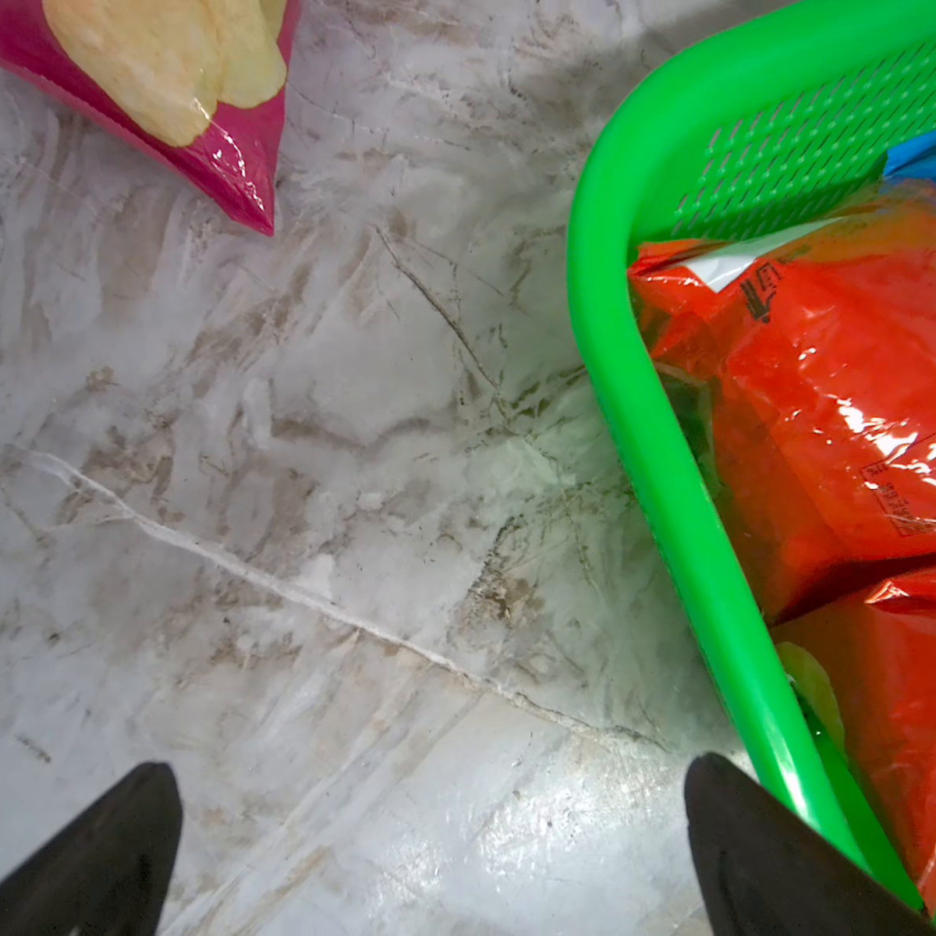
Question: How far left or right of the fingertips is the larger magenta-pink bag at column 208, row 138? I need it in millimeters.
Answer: Probably 81 mm left.

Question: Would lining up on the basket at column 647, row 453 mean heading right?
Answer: Yes.

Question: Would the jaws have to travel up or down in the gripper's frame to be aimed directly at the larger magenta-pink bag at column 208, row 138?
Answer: You'd move up.

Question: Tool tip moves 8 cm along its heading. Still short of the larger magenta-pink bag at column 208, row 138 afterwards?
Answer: Yes.

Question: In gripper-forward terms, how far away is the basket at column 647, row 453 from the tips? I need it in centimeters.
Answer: 6.2 cm forward.

